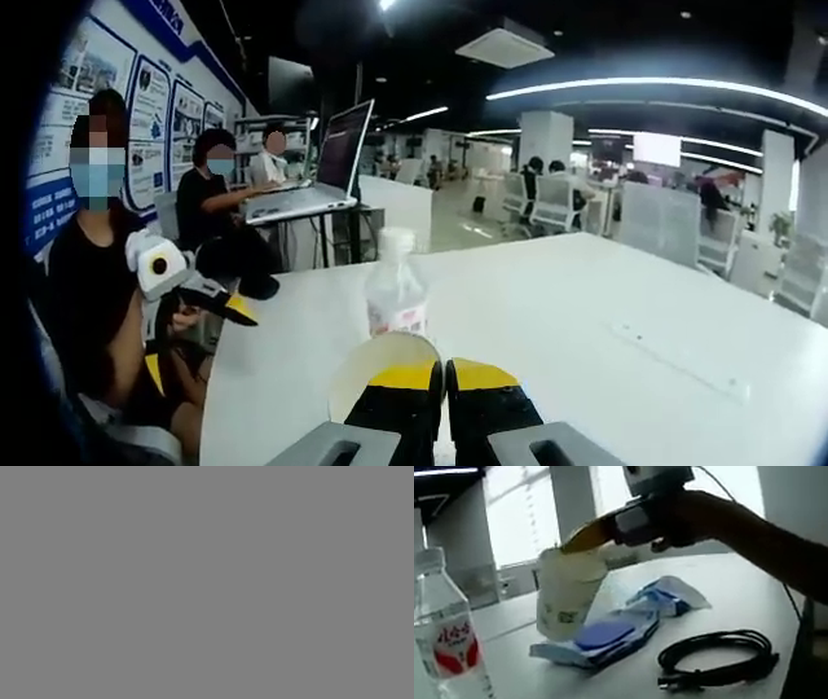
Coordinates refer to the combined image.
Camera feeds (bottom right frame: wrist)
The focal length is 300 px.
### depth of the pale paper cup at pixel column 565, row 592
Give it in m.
The depth is 0.287m.

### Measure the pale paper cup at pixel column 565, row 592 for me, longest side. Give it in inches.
3.4in end to end.

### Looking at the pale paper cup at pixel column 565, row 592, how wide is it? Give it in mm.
That'd be about 60mm.

